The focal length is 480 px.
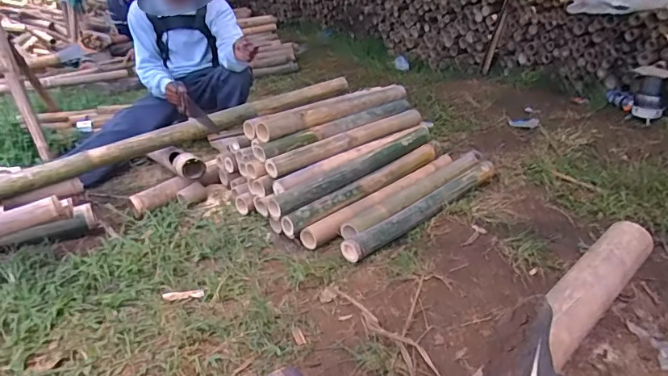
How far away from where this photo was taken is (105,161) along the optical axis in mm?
1819

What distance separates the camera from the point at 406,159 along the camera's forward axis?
5.600ft

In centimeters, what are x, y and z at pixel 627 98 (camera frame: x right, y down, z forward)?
(142.3, -43.7, 231.6)

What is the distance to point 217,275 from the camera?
138.8 cm

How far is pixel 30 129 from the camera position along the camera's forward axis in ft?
6.897

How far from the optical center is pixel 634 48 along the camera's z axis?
94.34 inches

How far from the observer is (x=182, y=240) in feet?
5.145

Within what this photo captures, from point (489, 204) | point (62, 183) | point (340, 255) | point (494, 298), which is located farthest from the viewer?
point (62, 183)

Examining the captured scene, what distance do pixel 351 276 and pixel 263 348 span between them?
0.318m

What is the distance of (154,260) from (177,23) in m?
1.290

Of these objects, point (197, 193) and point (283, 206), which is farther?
point (197, 193)

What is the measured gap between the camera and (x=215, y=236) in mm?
1574

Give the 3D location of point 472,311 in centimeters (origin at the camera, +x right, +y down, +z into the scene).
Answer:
(32.8, 29.2, 113.2)

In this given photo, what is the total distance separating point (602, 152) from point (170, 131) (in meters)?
1.699

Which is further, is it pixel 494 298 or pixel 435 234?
pixel 435 234

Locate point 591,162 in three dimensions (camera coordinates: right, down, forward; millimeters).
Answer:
(980, -97, 1814)

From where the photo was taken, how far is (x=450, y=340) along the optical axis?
1065mm

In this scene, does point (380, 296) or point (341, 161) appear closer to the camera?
point (380, 296)

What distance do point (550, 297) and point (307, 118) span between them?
1129 mm

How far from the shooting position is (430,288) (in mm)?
1195

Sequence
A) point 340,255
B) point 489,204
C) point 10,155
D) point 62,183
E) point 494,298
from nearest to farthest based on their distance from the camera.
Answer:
point 494,298 → point 340,255 → point 489,204 → point 62,183 → point 10,155

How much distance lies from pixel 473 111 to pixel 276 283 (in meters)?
1.733

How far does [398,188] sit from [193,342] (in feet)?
2.729
